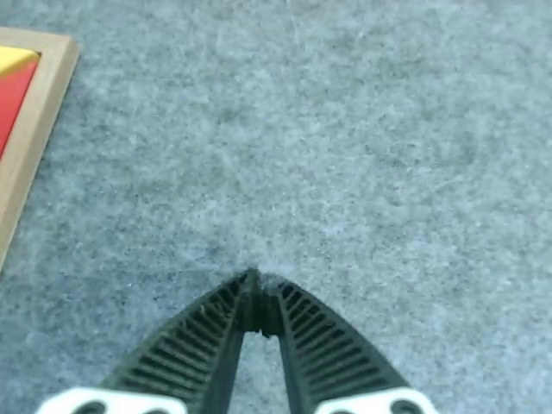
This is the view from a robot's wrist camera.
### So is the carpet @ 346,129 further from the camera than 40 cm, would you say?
no

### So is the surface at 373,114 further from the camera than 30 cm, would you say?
no

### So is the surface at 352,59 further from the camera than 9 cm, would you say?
yes

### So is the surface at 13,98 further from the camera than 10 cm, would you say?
yes

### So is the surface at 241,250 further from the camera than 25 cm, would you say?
no

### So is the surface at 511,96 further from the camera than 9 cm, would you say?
yes

